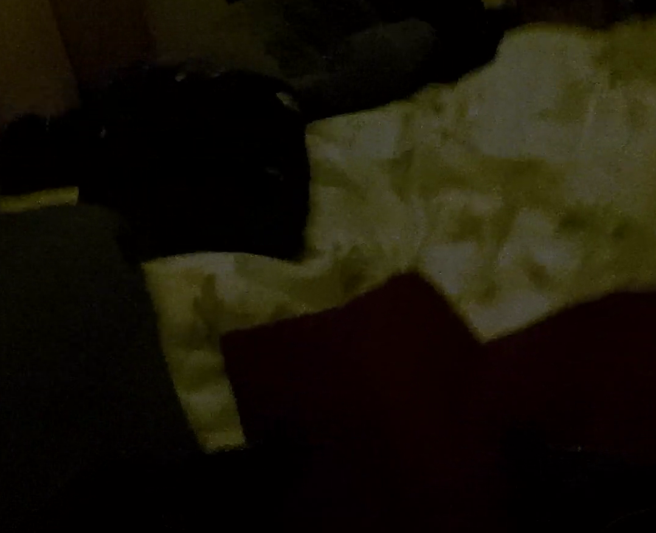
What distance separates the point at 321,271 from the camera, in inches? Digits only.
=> 12.7
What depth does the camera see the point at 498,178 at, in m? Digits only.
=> 0.413
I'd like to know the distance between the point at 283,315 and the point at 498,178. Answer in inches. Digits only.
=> 10.1
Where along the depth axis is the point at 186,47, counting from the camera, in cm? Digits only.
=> 59.4
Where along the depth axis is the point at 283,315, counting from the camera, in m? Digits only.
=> 0.284
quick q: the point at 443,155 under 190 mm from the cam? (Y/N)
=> N
